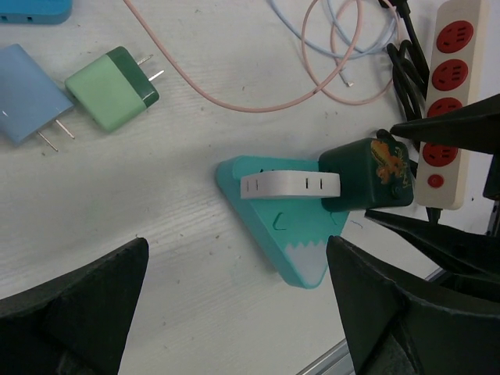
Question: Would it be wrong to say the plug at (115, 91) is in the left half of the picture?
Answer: no

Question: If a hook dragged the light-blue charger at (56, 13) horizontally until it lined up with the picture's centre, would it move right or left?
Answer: right

